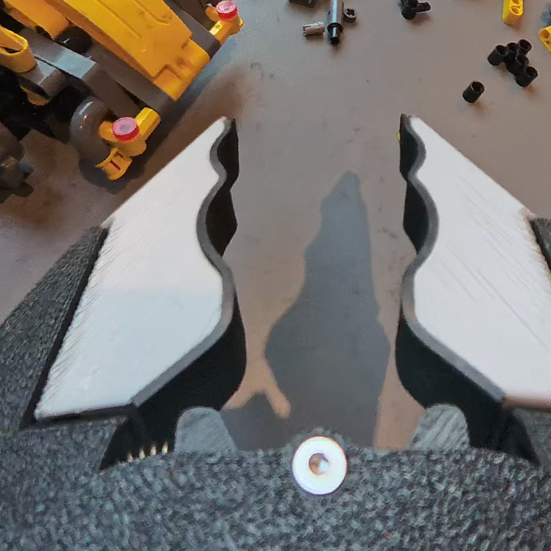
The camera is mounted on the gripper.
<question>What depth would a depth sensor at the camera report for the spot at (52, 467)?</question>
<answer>6.5 cm</answer>
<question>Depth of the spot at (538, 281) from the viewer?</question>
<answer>7.8 cm</answer>
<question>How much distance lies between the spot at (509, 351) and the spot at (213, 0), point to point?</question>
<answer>16.5 cm</answer>
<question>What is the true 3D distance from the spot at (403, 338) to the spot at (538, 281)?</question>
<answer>2.6 cm</answer>
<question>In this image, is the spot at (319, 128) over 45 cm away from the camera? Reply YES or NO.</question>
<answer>NO</answer>
